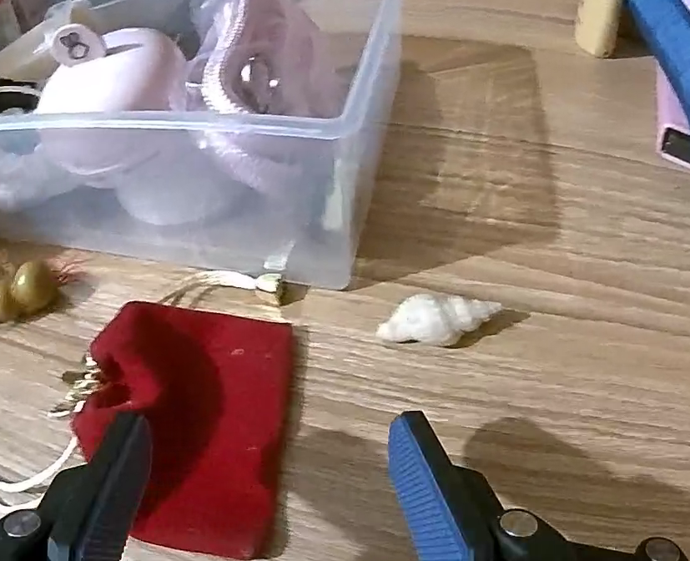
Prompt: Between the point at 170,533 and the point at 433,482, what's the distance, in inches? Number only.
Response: 3.3

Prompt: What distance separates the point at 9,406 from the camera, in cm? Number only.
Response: 15.8

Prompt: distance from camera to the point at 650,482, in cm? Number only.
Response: 13.2

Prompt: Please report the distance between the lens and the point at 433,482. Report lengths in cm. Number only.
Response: 8.8

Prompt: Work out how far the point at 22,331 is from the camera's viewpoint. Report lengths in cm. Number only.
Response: 18.0

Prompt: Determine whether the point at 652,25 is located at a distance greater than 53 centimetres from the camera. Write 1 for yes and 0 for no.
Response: 0

